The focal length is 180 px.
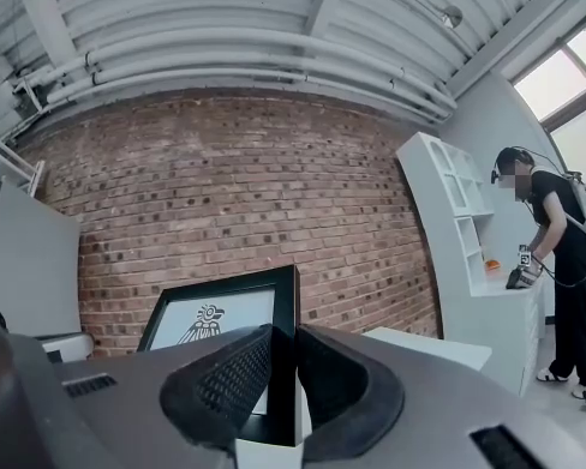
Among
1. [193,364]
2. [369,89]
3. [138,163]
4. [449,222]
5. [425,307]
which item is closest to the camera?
[193,364]

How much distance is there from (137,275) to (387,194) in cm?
155.2

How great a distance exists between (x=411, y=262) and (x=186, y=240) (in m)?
1.348

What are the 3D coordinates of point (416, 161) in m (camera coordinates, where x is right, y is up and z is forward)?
(0.880, 0.526, 1.116)

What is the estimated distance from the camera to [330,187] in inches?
42.08

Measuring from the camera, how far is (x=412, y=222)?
119.7 centimetres

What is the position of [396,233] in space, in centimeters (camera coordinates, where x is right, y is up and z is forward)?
(69.5, 1.1, 112.5)

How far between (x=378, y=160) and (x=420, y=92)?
104.5 centimetres

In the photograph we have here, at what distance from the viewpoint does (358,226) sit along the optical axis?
105.2 cm

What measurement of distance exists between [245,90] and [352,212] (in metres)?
1.175

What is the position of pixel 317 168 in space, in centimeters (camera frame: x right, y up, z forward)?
(15.3, 40.8, 108.2)

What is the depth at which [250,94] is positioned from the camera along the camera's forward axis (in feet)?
3.675

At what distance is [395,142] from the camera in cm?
141.7

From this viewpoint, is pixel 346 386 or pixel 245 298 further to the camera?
pixel 245 298

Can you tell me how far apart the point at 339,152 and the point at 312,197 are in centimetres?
43.1

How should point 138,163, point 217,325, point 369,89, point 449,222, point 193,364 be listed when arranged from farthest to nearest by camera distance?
point 369,89 > point 449,222 > point 138,163 > point 217,325 > point 193,364

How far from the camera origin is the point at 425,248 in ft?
3.844

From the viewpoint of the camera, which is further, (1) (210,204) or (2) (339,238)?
(2) (339,238)

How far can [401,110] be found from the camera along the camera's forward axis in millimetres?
1579

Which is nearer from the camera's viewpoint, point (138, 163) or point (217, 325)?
point (217, 325)

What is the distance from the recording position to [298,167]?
1.044 metres

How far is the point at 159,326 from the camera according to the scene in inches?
5.13

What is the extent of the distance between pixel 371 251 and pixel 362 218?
205mm
